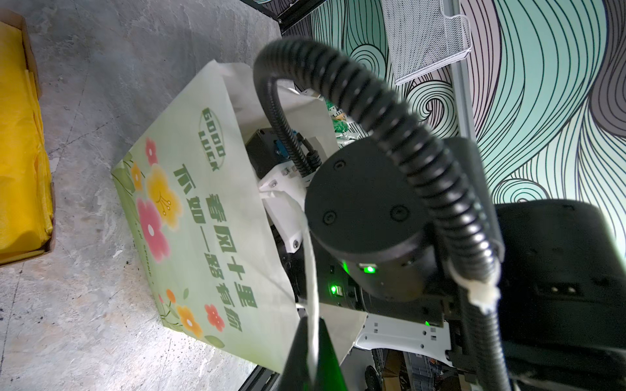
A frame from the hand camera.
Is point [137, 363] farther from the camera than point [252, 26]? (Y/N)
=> N
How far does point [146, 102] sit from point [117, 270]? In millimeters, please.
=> Straight line: 225 mm.
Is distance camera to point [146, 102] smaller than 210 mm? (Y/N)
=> N
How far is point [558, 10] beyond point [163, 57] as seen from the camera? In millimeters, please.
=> By about 78 mm.
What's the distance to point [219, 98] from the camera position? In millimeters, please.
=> About 119 mm from the camera.
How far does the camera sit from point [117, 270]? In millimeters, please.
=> It's about 274 mm away.
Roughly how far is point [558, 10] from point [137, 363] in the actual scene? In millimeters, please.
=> I'd say 911 mm.
